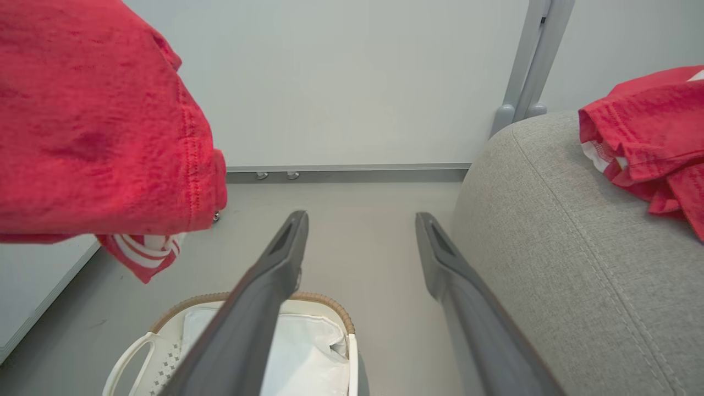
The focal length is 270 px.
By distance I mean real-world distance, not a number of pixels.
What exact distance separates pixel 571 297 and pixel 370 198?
559 mm

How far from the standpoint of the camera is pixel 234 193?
2.673 ft

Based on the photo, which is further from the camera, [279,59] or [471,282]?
[279,59]

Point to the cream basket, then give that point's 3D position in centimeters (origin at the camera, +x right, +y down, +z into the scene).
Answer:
[165, 341], at (-27.0, 21.1, 38.0)

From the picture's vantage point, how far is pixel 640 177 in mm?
194

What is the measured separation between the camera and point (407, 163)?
2.375ft

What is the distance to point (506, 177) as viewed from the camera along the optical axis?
1.043ft

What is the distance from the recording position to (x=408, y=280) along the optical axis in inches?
21.78

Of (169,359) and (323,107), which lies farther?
(323,107)

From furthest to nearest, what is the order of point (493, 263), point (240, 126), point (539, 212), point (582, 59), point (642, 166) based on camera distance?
1. point (240, 126)
2. point (582, 59)
3. point (493, 263)
4. point (539, 212)
5. point (642, 166)

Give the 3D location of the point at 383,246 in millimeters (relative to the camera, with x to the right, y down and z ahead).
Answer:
(72, 114, 623)

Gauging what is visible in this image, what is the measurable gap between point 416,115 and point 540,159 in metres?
0.374

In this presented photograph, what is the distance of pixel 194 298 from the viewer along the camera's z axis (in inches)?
15.66

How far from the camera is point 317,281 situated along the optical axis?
22.44 inches

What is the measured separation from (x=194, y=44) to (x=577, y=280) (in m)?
0.736

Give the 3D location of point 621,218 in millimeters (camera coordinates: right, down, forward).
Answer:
(219, 18, 210)

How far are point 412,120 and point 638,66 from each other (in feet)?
1.511

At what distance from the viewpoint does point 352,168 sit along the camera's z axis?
29.42 inches
